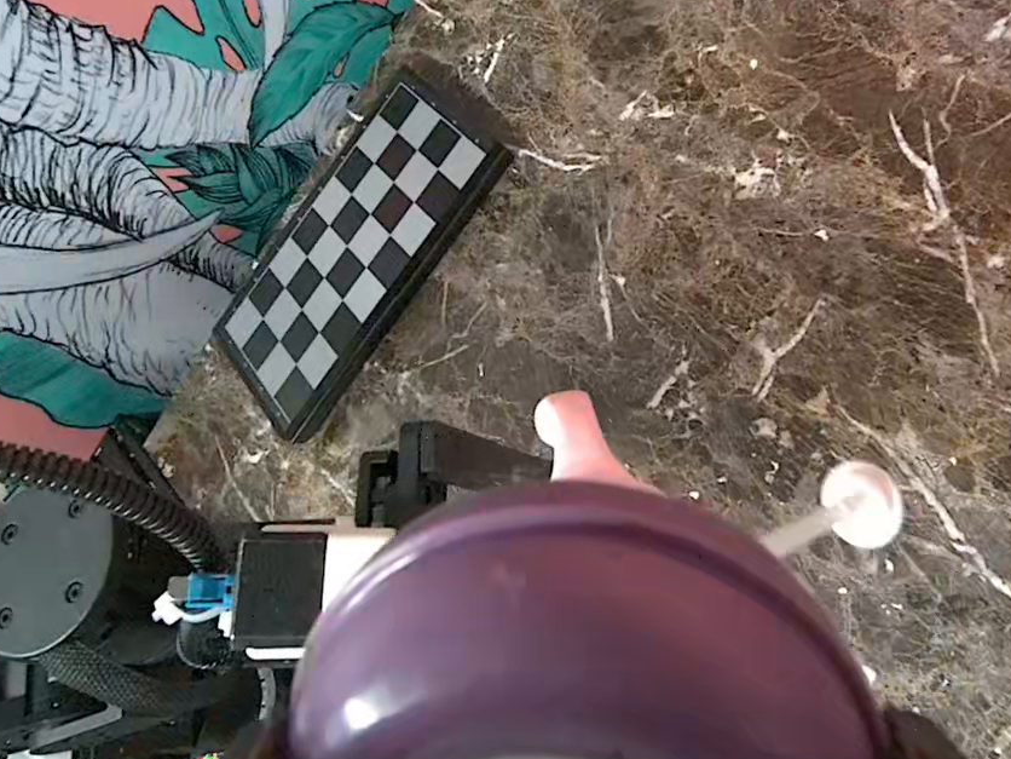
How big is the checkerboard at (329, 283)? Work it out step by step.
True size ≈ 27.5 cm
Edge pixels: (254, 390), (455, 107)
Apparent size = √((455 − 254)² + (390 − 107)²) = 347 px
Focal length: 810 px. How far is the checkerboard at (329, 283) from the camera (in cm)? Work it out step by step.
Depth = focal length × true size ÷ apparent size = 810 × 27.5 ÷ 347 = 64.2 cm
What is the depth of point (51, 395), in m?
0.735
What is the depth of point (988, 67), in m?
0.503
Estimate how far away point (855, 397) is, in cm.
48.4
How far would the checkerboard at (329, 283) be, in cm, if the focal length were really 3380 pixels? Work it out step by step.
Depth = focal length × true size ÷ apparent size = 3380 × 27.5 ÷ 347 = 267.9 cm
